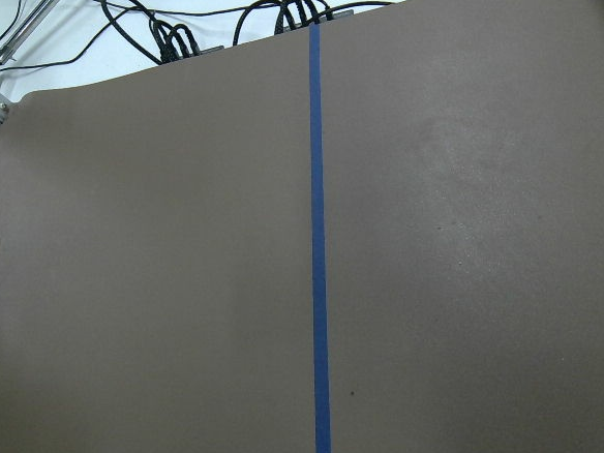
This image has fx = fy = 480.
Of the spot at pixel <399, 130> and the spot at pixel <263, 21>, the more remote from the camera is the spot at pixel <263, 21>.
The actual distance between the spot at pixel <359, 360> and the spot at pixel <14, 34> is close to 77.6 centimeters.
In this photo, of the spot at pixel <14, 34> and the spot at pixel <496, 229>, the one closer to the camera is the spot at pixel <496, 229>.
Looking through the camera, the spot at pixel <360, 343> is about 33.0 centimeters away.
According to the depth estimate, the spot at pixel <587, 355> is 28.9 centimeters from the camera.
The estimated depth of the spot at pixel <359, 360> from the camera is 32.5 centimeters.
